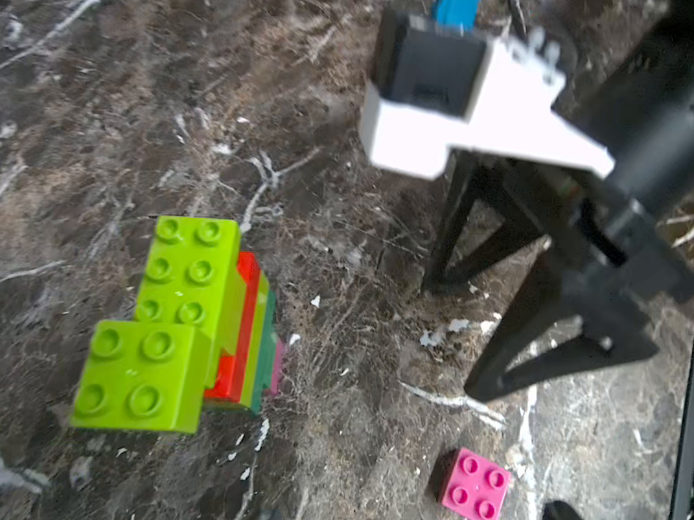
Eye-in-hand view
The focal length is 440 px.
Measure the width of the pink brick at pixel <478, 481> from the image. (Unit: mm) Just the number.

33

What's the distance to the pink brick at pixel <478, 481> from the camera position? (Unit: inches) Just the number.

9.8

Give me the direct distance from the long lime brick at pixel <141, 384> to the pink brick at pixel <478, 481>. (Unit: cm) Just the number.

18.6

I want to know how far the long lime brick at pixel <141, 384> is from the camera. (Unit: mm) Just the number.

135

